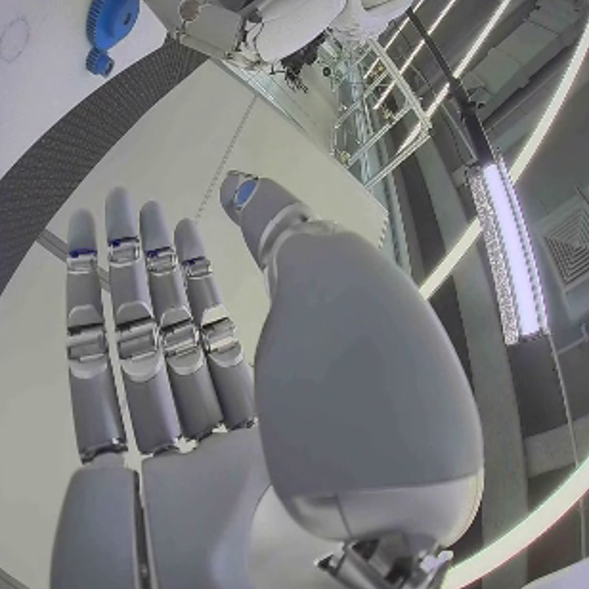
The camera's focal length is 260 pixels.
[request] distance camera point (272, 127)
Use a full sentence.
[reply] In camera coordinates, point (272, 127) has a depth of 1.033 m.
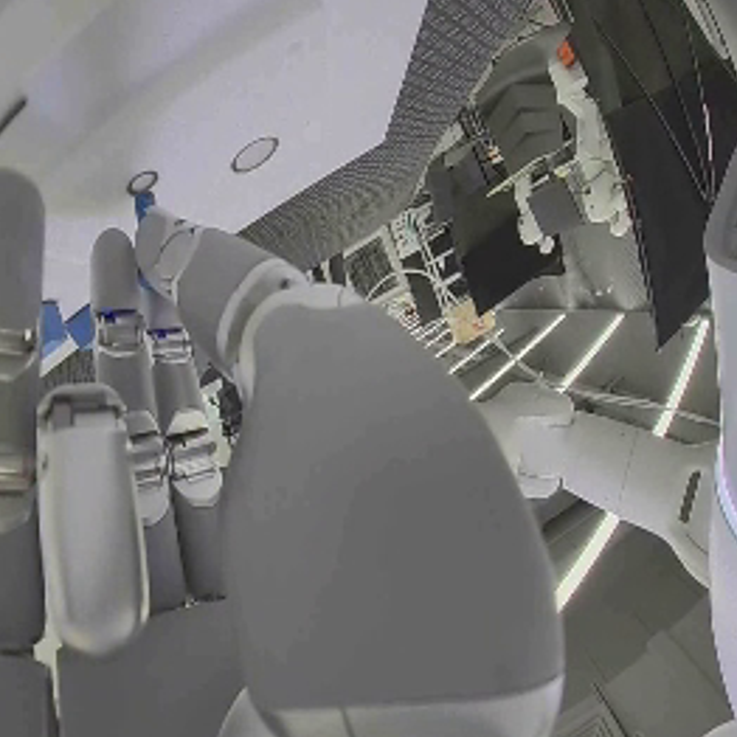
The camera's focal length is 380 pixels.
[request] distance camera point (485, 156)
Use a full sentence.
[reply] In camera coordinates, point (485, 156) has a depth of 2.001 m.
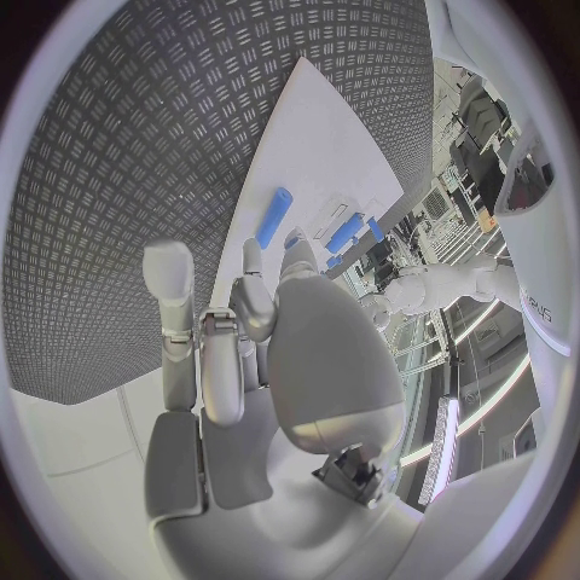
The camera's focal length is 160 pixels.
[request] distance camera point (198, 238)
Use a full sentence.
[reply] In camera coordinates, point (198, 238) has a depth of 0.120 m.
